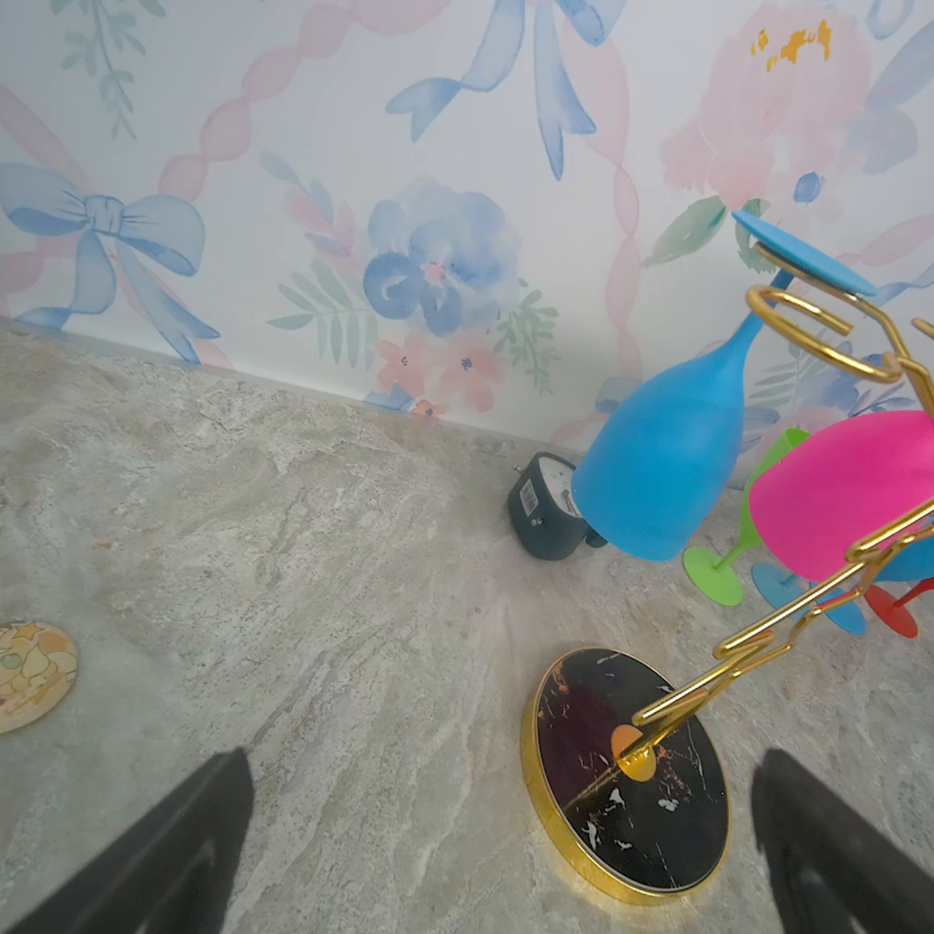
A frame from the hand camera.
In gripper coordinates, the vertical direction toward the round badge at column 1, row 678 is down.
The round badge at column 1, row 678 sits 0.312 m from the gripper's fingertips.
